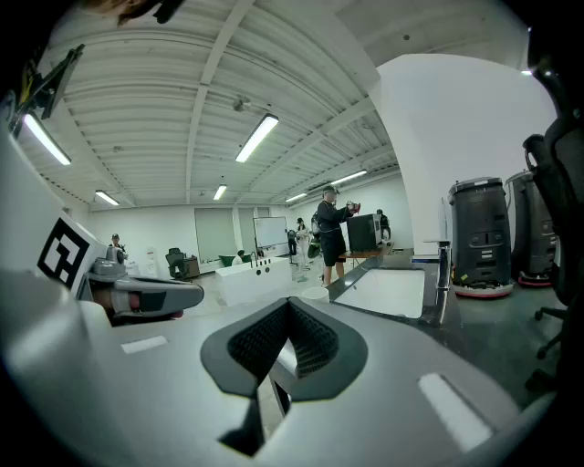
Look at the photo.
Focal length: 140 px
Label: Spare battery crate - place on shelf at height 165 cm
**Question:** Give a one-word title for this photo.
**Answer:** Workshop

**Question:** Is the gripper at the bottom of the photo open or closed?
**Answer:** The gripper looks closed or nearly closed, with its two dark fingers meeting at the far end.

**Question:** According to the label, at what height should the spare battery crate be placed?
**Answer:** The spare battery crate should be placed at a height of 165 cm.

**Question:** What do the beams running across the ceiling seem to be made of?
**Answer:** The ceiling beams seem to be made of painted metal.

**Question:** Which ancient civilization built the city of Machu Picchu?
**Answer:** Machu Picchu was built by the Inca civilization.

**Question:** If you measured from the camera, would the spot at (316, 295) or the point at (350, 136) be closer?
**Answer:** the spot at (316, 295)

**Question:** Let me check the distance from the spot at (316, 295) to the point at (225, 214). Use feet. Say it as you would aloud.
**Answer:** nineteen feet

